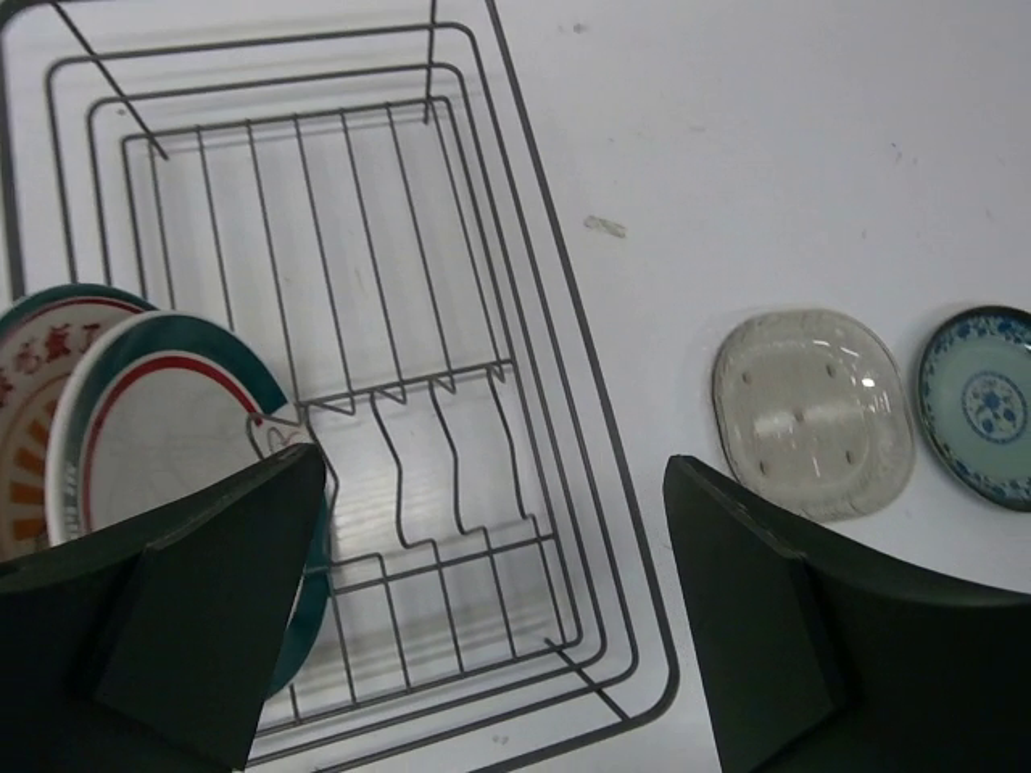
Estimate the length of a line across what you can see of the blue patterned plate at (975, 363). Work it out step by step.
True size ≈ 13.3 cm
Edges: (973, 310), (973, 490)
Size in the image = 490 - 310 = 180 px
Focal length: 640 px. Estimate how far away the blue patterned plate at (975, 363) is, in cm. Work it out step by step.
Distance from the camera = focal length · true size / size in the image = 640 · 13.3 / 180 = 47.3 cm
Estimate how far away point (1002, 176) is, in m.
0.51
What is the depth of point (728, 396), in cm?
43.3
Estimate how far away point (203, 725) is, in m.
0.10
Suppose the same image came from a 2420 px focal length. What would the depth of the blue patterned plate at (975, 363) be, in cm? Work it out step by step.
Distance from the camera = focal length · true size / size in the image = 2420 · 13.3 / 180 = 178.8 cm
